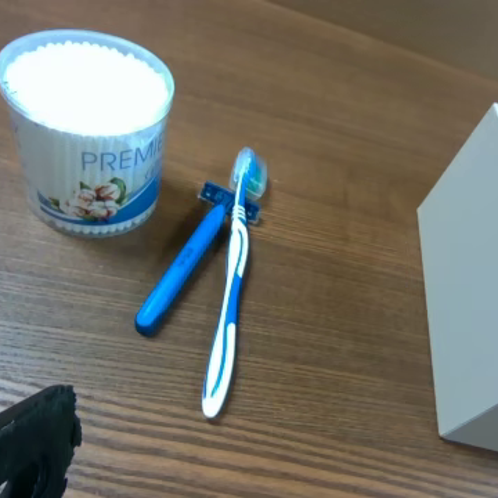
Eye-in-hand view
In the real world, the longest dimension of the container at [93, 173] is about 108 millimetres.
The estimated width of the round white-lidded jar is 74 millimetres.
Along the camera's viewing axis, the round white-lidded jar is 220 millimetres out.
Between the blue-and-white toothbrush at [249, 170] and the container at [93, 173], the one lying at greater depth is the blue-and-white toothbrush.
